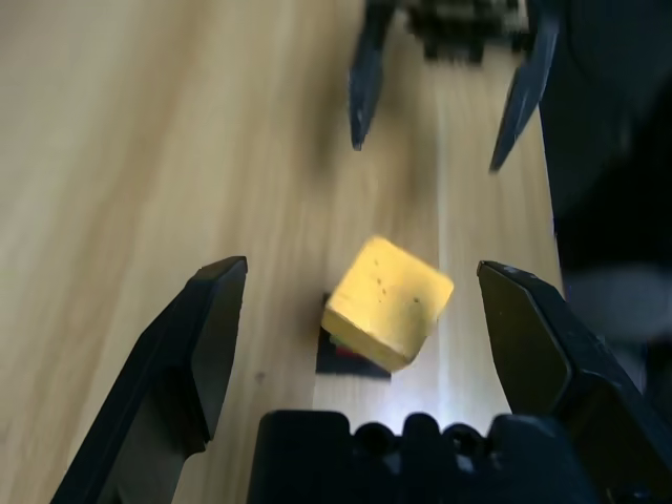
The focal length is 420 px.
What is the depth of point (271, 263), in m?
0.29
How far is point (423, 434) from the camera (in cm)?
6.2
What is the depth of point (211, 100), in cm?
34.0
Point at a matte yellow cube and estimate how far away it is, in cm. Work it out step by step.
Position in the image: (383, 309)
Opposite edges: (358, 352), (414, 256)
Apparent size = sqrt((414 - 358)**2 + (352 - 256)**2) = 111 px
True size ~ 4.5 cm
Depth = focal length * true size / apparent size = 420 * 4.5 / 111 = 17.0 cm
